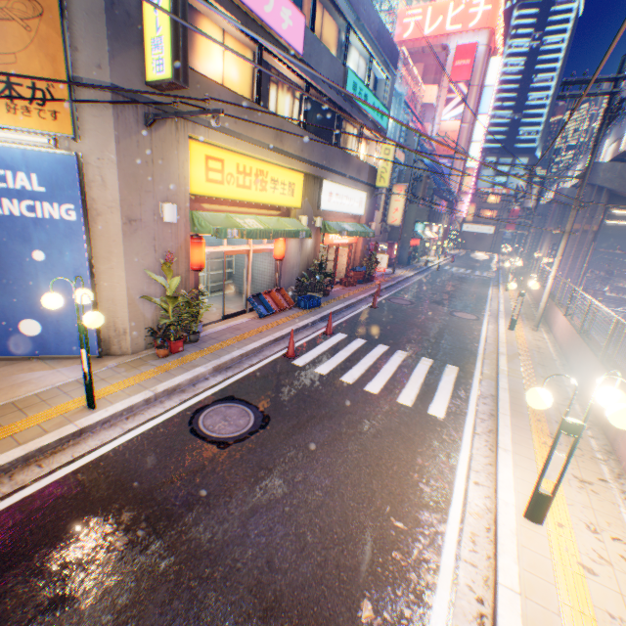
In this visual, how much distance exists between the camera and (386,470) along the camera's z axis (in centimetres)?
533

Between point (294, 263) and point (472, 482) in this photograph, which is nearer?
point (472, 482)

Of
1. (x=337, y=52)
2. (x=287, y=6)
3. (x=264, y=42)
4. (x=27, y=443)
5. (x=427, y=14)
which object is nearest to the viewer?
(x=264, y=42)

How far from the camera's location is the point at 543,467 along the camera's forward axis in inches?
166

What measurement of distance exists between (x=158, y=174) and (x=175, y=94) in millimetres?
1860

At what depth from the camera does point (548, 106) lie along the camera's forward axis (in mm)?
78500

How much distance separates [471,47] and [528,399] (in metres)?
54.5

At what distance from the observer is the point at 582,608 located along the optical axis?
3428 mm

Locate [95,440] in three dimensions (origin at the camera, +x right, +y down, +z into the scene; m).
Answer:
(-3.67, 2.16, 5.29)

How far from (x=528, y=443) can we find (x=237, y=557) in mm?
5636

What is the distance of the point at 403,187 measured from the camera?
25906mm

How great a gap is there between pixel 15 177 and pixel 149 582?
7257mm

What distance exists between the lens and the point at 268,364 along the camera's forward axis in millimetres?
8562

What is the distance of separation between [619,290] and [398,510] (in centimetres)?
3235

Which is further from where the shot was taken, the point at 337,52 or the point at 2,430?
the point at 337,52

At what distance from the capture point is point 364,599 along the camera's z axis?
11.5ft

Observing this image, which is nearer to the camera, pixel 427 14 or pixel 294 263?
pixel 294 263

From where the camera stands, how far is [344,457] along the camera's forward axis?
5.54 m

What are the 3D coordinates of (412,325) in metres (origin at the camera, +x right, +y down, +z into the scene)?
(4.20, 0.52, 13.23)

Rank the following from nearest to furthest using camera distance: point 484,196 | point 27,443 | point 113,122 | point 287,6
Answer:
point 27,443
point 113,122
point 287,6
point 484,196

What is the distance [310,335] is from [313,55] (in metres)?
9.95

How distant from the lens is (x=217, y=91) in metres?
8.16

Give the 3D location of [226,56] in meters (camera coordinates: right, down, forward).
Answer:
(-2.44, -7.25, 8.84)
